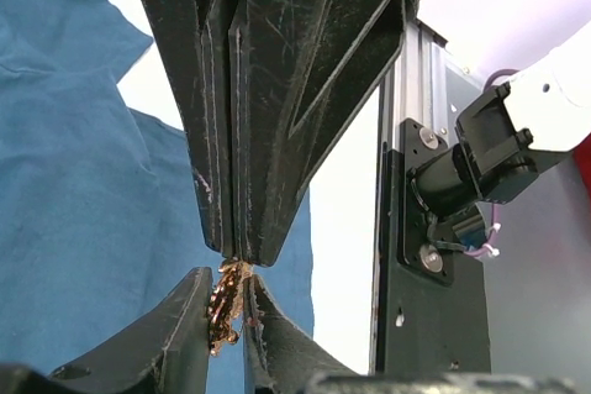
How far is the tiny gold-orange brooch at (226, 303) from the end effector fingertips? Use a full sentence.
Measured at the fingertips, my distance to the tiny gold-orange brooch at (226, 303) is 15 millimetres.
